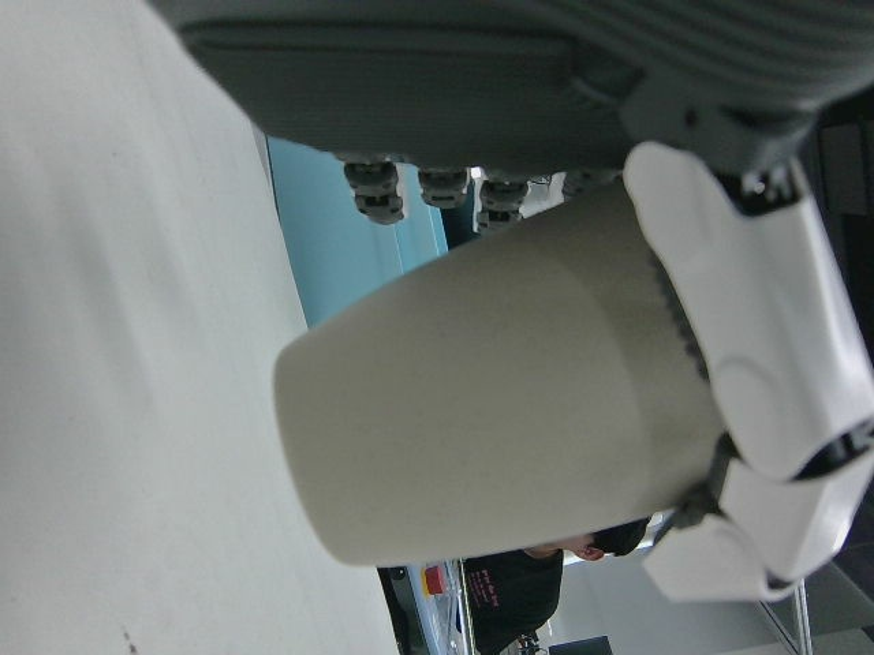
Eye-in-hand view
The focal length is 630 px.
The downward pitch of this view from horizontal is 6°.
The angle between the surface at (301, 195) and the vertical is 2°.
